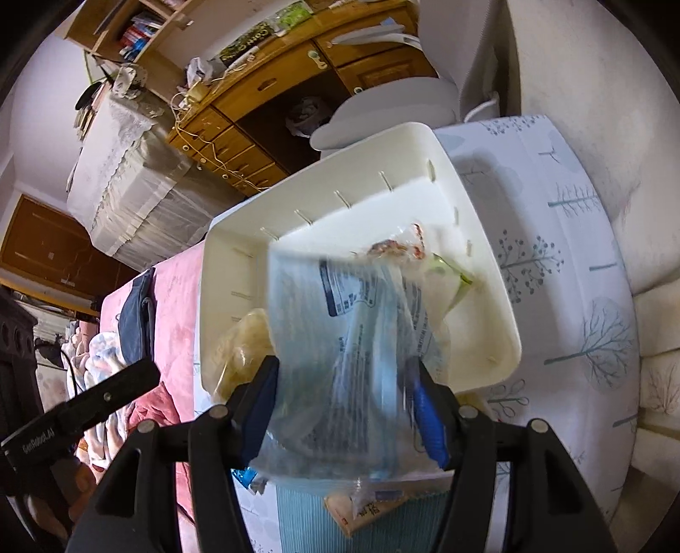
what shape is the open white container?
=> rectangular with rounded corners
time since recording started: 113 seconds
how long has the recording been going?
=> it's been going for 113 seconds.
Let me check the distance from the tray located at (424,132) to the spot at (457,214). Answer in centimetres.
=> Roughly 9.4 cm.
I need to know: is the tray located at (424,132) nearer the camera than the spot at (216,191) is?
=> yes
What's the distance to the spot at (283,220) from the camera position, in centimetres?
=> Around 35.2 cm.
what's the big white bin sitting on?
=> a table with a tree-patterned cloth
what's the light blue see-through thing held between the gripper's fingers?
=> a plastic package with printing on it
